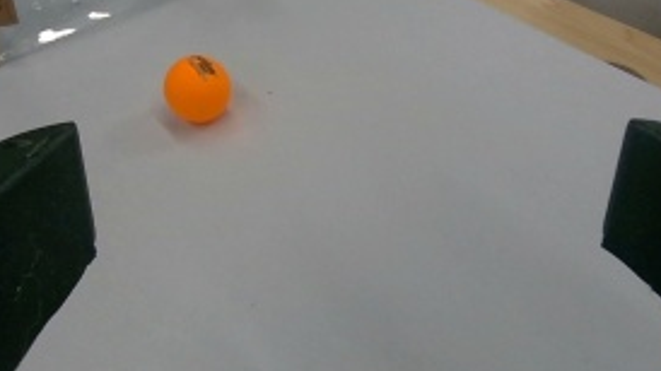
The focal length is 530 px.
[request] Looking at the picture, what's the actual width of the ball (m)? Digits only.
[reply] 0.040
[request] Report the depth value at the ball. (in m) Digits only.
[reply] 0.299
